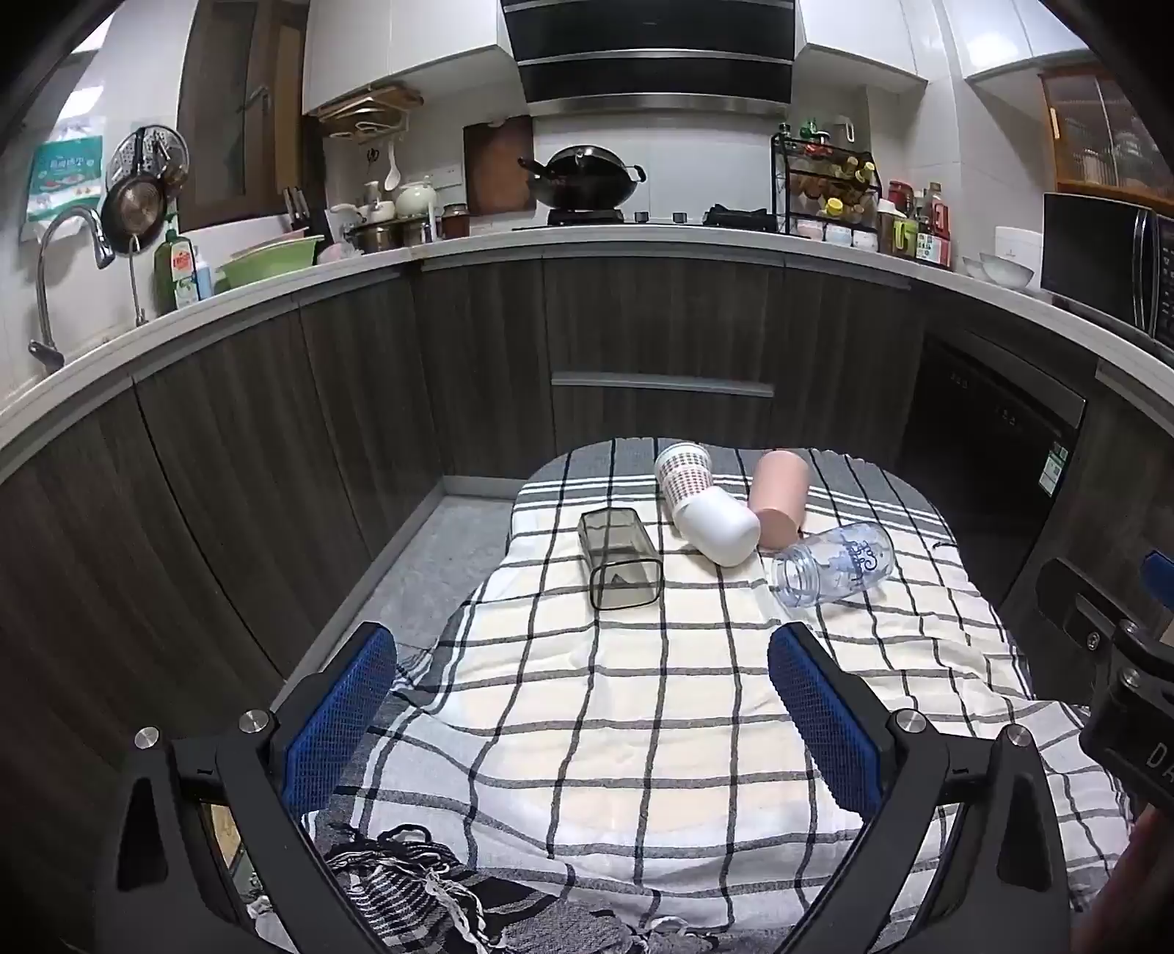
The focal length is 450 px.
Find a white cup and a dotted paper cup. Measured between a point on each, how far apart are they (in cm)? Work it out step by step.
White cup: at (719, 525), depth ≈ 43.9 cm
Dotted paper cup: at (682, 465), depth ≈ 51.8 cm
Gap across the image ≈ 6.8 cm
Depth gap = 51.8 − 43.9 = 7.9 cm
Straight-line distance = √(gap across the image² + depth gap²) = √(6.8² + 7.9²) = 10.4 cm
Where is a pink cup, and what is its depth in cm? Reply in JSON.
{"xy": [780, 485], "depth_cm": 47.3}
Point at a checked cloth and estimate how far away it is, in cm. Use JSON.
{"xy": [625, 763], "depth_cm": 28.0}
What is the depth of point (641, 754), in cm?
28.6
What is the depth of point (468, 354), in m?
1.20
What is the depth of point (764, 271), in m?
0.92
